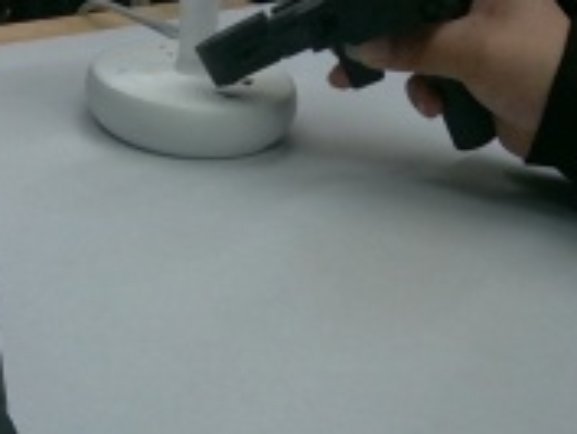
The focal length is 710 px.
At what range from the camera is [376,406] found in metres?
0.23

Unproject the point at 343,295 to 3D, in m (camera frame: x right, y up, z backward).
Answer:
(0.022, -0.031, -0.282)

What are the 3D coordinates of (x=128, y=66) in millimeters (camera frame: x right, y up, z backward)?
(-88, 82, -392)

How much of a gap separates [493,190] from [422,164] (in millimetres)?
43

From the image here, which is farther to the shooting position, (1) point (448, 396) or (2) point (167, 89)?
(2) point (167, 89)

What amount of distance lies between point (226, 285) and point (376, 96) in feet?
0.86

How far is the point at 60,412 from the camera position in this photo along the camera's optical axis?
20.6cm

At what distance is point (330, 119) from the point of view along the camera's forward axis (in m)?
0.45

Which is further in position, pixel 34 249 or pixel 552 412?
pixel 34 249

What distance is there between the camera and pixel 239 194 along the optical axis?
1.128 feet

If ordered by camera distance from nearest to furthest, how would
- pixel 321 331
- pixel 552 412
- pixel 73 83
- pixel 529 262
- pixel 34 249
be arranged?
pixel 552 412
pixel 321 331
pixel 34 249
pixel 529 262
pixel 73 83

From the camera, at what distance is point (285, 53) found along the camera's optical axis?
1.121 feet

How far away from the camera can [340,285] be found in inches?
11.34

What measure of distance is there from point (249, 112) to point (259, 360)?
16.7cm

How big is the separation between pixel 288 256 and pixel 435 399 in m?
0.09

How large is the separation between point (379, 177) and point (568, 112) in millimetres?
100

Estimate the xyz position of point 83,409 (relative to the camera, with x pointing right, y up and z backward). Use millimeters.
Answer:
(-62, -58, -209)

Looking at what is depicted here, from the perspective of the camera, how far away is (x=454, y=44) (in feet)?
1.07

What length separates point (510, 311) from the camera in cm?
28.8

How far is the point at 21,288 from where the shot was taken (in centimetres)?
25.6

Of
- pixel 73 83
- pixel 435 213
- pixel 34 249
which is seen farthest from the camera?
pixel 73 83

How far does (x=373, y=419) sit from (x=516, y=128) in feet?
0.60

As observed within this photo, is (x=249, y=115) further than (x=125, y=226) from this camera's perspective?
Yes
